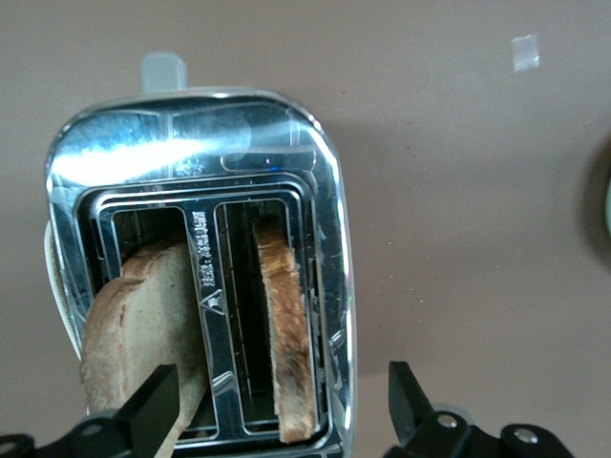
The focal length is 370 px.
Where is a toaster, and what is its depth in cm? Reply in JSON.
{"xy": [196, 162], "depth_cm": 17.8}
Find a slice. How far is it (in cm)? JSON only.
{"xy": [289, 341], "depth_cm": 16.3}
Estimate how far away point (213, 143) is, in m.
0.177
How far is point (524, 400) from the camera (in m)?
0.440
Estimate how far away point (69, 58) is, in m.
0.329
